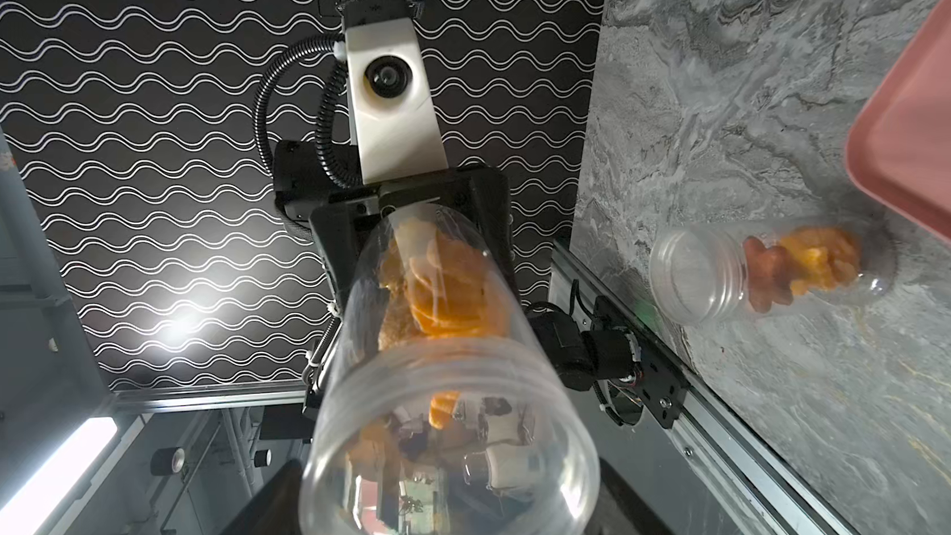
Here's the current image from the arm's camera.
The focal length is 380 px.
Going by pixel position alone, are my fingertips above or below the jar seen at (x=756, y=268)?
Below.
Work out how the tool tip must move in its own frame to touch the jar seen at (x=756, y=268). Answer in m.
right by 0.208; down by 0.029; forward by 0.169
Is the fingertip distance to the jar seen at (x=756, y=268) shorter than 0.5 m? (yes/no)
Yes.
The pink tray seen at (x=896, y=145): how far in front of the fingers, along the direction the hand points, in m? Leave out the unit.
0.186
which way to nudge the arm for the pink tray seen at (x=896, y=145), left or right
right
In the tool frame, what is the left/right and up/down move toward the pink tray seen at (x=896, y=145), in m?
right by 0.283; up by 0.043
